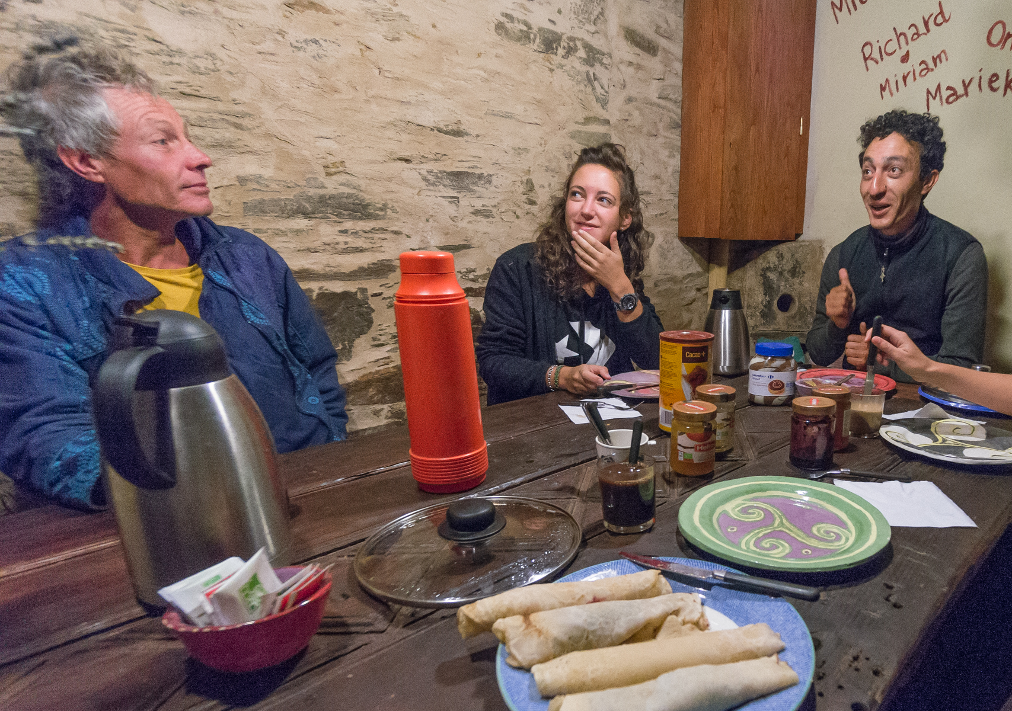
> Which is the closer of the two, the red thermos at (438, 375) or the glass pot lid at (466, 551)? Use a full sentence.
Measured from the camera, the closer of the red thermos at (438, 375) and the glass pot lid at (466, 551) is the glass pot lid.
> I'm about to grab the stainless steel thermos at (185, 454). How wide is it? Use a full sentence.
The stainless steel thermos at (185, 454) is approximately 15.8 cm in width.
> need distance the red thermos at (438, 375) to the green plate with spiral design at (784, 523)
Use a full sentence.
distance from the red thermos at (438, 375) to the green plate with spiral design at (784, 523) is roughly 42.6 cm
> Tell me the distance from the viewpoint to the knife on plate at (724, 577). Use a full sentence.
The estimated depth of the knife on plate at (724, 577) from the camera is 55.8 cm.
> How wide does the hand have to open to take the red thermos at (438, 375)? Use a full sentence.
The real-world width of the red thermos at (438, 375) is close to 8.9 cm.
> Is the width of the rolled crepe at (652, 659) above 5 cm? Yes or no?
no
